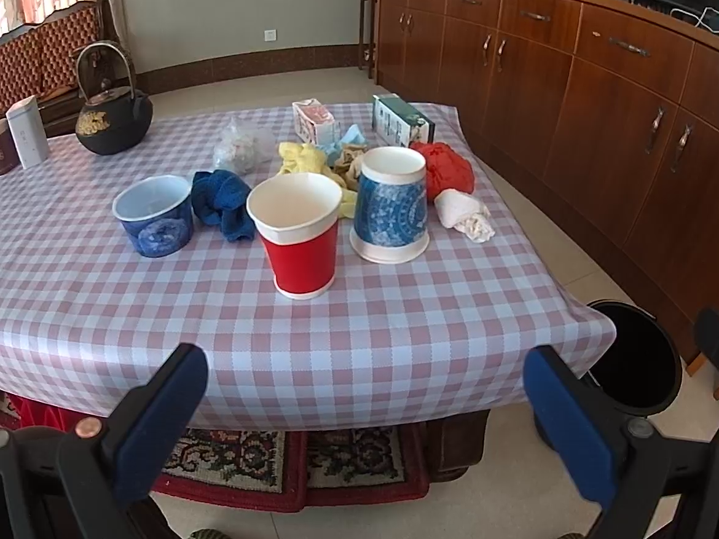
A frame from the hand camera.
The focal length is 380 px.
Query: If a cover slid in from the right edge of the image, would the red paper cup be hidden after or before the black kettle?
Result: before
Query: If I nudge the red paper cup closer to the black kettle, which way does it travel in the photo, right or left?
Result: left
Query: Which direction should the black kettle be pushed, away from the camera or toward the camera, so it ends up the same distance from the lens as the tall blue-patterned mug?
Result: toward the camera
